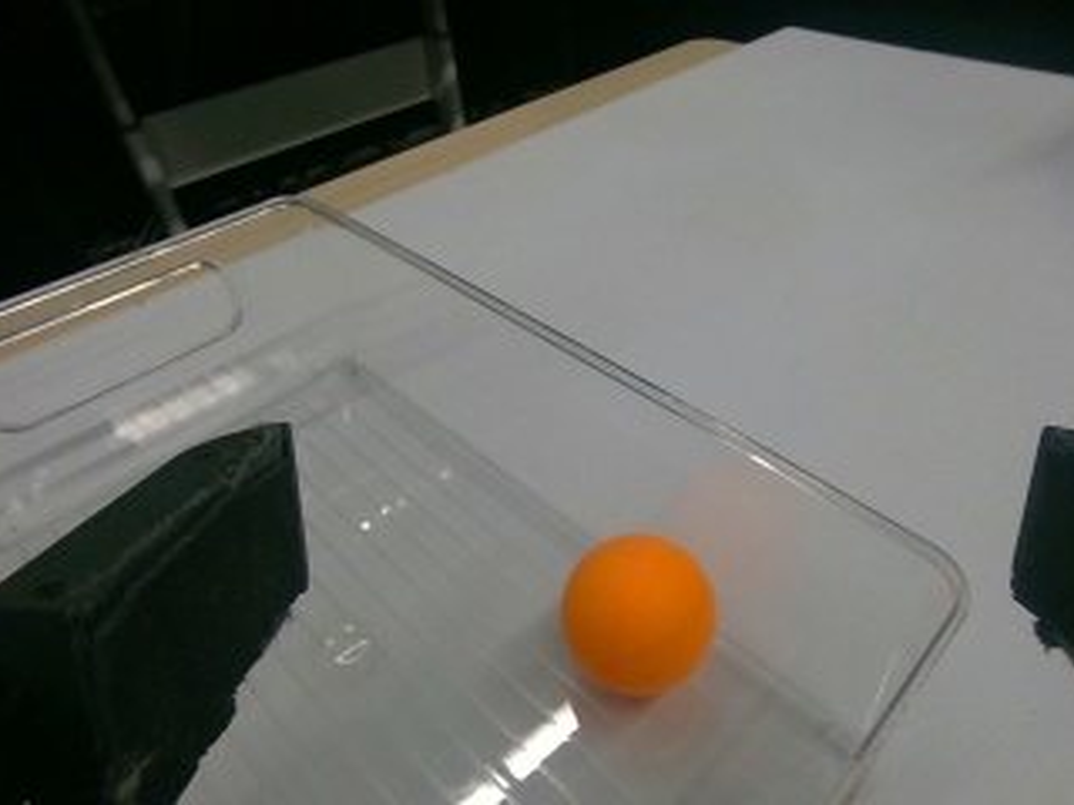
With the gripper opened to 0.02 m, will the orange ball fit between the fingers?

no

